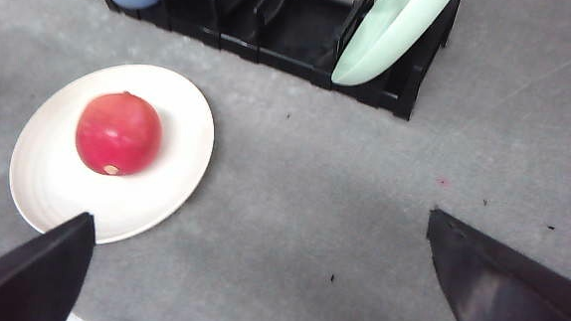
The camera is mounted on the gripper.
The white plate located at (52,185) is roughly 20.2 cm across.
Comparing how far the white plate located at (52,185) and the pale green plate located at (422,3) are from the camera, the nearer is the pale green plate.
